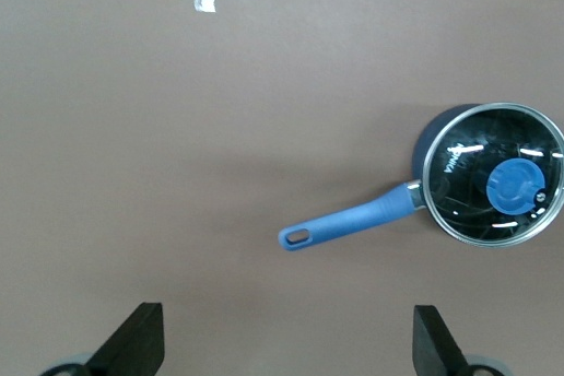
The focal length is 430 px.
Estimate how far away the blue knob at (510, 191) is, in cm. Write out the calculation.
Actual size: about 6.1 cm
Edges: (500, 211), (528, 160)
Apparent size = sqrt((528 - 500)^2 + (211 - 160)^2) = 58 px
Depth = focal length * actual size / apparent size = 430 * 6.1 / 58 = 45.2 cm
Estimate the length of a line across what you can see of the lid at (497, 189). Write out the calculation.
Actual size: about 16.7 cm
Edges: (497, 104), (497, 245)
Apparent size = 245 - 104 = 141 px
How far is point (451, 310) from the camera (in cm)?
60.6
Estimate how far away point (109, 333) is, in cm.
61.4
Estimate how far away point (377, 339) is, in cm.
61.3
